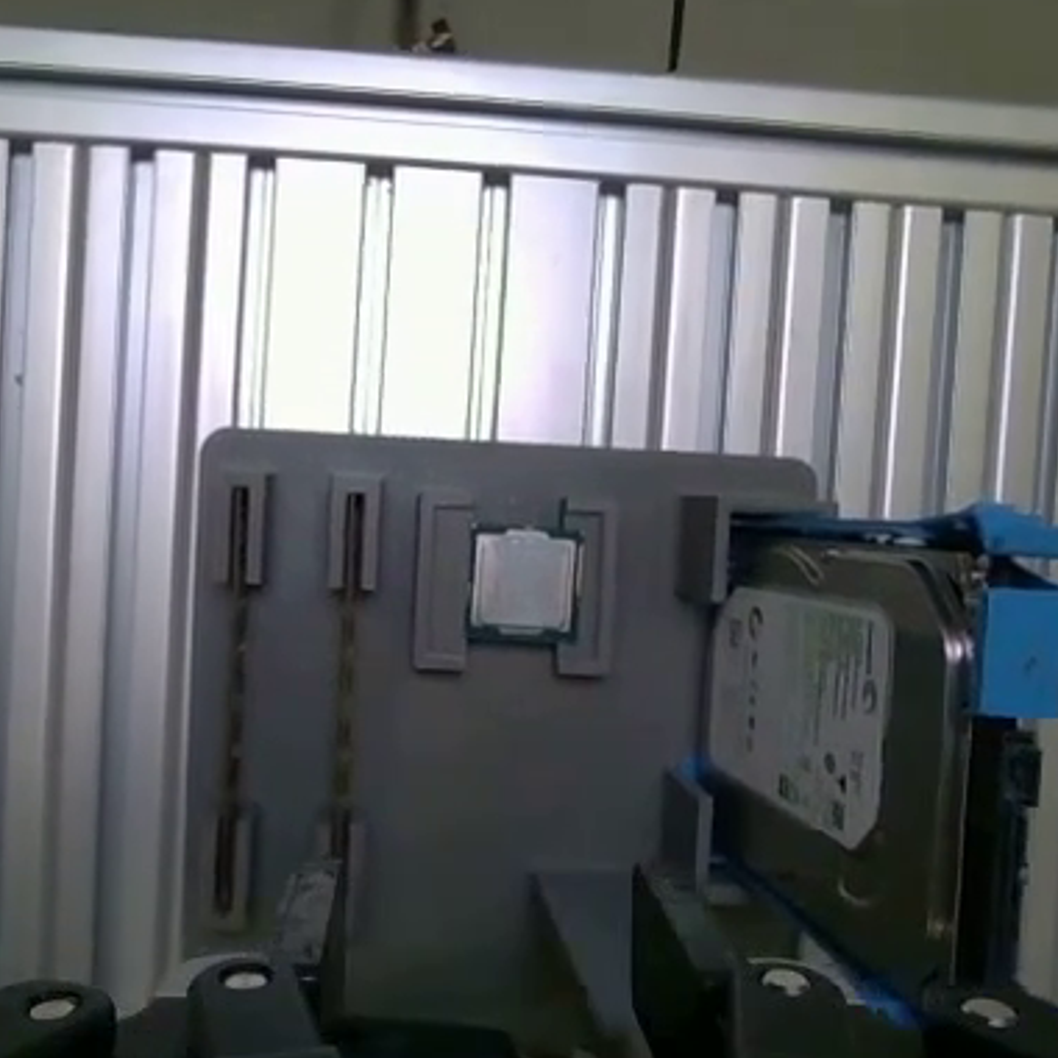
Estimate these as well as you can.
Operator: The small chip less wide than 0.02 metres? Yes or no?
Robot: No.
